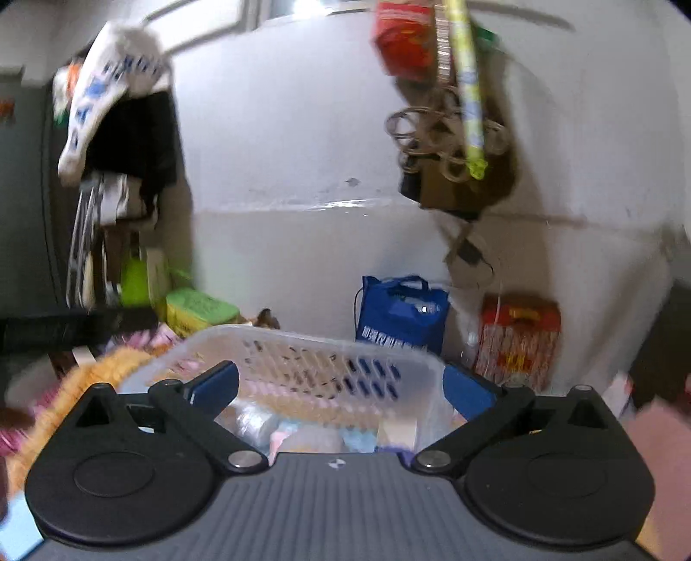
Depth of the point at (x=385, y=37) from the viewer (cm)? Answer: Approximately 60.3 cm
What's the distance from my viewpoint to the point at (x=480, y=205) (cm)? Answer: Approximately 67.0 cm
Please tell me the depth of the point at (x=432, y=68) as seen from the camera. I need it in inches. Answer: Approximately 23.8 in
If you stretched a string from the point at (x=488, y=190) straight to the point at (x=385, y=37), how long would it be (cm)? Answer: Approximately 45.1 cm
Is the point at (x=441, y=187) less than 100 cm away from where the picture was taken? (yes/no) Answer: Yes
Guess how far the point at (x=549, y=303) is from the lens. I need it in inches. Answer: Approximately 33.9 in
